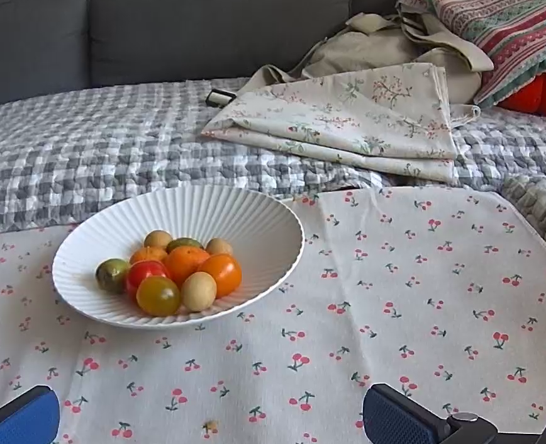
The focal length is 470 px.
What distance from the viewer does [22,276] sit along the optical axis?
0.419 metres

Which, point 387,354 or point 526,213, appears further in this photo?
point 526,213

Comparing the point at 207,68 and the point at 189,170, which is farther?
the point at 207,68

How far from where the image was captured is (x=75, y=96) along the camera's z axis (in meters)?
0.876

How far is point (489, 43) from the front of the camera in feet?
2.014

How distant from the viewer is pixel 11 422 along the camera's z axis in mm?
84

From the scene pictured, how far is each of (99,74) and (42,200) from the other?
0.563 m

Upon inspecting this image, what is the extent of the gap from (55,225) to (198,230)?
0.181 meters

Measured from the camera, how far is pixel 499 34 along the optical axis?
1.970 feet

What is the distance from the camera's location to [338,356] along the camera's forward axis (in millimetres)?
320

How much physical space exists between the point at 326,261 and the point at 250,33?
63.7 cm

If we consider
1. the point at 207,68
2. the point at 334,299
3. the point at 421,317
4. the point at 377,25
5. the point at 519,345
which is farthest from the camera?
the point at 207,68

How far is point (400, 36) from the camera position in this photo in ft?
2.439

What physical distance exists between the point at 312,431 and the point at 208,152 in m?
0.364

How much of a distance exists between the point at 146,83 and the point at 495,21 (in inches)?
27.00

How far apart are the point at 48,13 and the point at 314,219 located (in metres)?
0.842

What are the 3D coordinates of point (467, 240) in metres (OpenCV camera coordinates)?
(0.184, 0.013, 0.419)

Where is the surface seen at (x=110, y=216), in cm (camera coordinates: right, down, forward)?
(-15.9, -0.7, 44.2)

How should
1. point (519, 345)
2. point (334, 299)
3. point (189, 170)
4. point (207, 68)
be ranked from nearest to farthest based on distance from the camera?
point (519, 345) < point (334, 299) < point (189, 170) < point (207, 68)

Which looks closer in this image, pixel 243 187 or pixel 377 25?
pixel 243 187

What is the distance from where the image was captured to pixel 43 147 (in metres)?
0.562

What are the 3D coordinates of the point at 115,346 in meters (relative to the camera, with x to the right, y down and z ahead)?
(-0.119, 0.094, 0.335)

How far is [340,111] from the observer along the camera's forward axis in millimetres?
636
